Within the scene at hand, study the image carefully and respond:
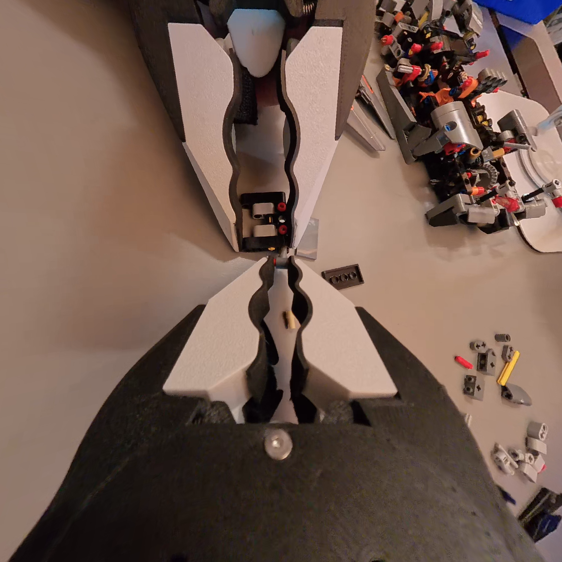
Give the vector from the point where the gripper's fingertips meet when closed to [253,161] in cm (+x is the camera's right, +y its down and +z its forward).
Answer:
(-2.1, -7.4, 2.3)

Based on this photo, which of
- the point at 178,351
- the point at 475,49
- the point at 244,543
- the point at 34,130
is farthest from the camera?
the point at 475,49

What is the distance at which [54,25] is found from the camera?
0.15 meters

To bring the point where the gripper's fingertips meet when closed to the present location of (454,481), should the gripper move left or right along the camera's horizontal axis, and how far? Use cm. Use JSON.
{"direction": "right", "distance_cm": 3.4}

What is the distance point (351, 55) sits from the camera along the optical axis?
0.10m

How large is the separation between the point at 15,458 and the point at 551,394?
388 mm

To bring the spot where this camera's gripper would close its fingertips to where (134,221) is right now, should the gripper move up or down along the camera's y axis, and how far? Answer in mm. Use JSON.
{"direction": "up", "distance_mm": 20}

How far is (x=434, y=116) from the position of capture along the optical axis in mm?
198

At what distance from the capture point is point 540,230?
0.27 m

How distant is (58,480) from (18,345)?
6.4 centimetres

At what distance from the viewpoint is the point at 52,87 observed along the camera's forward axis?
0.465ft

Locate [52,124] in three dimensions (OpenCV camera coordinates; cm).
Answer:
(-13.3, -9.1, 13.7)

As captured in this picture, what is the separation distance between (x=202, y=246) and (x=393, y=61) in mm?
282

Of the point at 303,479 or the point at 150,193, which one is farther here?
the point at 150,193

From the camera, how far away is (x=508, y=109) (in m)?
0.31

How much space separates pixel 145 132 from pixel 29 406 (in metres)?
0.16

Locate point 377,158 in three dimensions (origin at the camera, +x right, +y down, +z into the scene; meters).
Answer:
(0.089, -0.113, 0.218)

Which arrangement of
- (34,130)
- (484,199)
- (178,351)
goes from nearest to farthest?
(178,351) → (34,130) → (484,199)

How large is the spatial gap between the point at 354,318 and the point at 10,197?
0.18 meters

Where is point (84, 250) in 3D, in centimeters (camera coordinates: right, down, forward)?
(-10.7, -1.7, 12.9)

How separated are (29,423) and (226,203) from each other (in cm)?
13.7

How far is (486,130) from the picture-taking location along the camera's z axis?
21.3 centimetres

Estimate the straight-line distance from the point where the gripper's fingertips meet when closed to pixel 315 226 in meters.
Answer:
0.04

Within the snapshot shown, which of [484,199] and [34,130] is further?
[484,199]

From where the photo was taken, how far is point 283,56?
0.10 m

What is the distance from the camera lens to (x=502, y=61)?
344 mm

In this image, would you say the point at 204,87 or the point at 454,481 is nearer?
the point at 454,481
